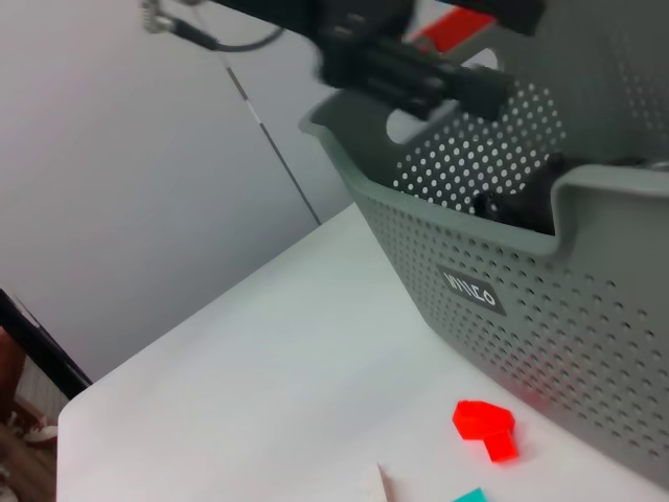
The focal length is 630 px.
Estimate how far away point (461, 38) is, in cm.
49.4
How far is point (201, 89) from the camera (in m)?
0.801
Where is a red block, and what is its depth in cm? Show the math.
Pixel: (484, 424)
Endpoints: (458, 403), (514, 446)
Apparent size = √((514 - 458)² + (446 - 403)²) = 71 px
Actual size ≈ 4.4 cm
Depth = focal length · actual size / apparent size = 630 · 4.4 / 71 = 39.0 cm
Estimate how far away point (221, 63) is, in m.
0.798
